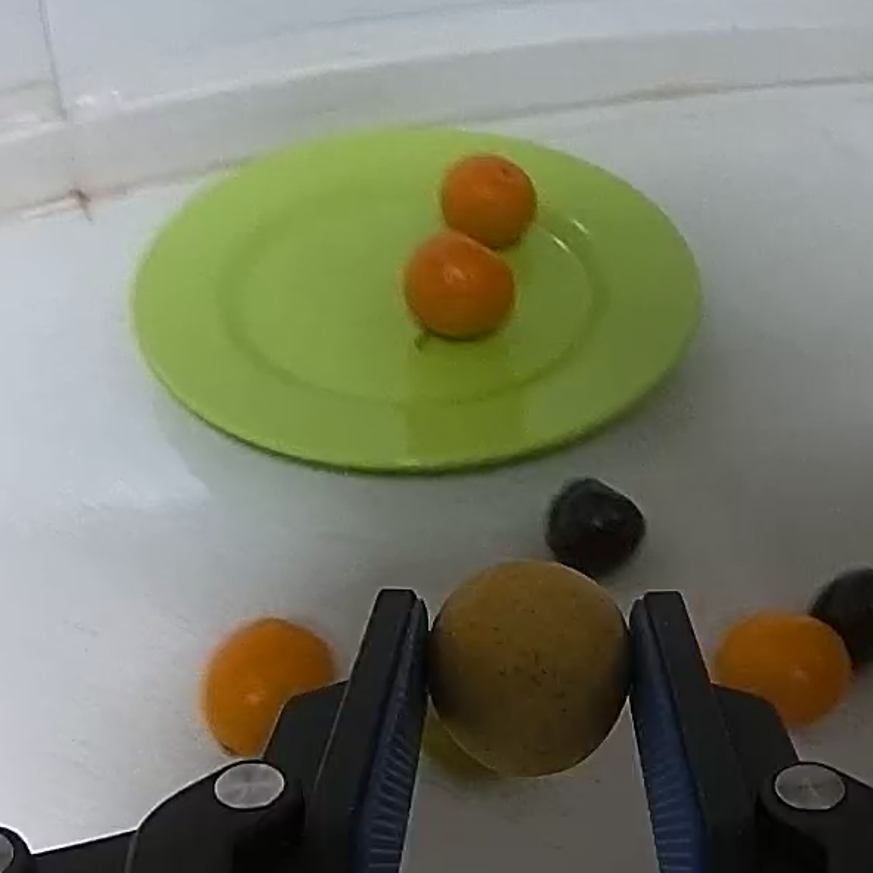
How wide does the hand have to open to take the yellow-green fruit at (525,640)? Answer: 1.0 in
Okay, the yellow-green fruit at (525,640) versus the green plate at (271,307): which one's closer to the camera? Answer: the yellow-green fruit
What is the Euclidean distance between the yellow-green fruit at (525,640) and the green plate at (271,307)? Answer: 10.2 in
